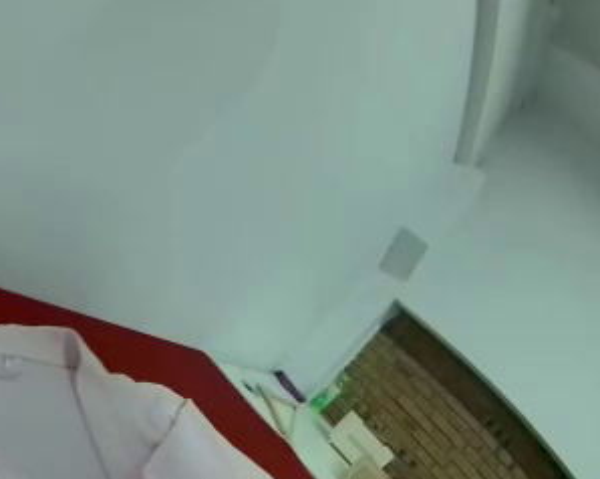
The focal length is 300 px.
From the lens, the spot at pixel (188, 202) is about 0.44 m away.
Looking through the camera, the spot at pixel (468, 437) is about 1.29 m away.
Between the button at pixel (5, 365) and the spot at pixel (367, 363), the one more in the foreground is the button at pixel (5, 365).
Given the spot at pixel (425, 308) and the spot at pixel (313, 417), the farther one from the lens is the spot at pixel (425, 308).
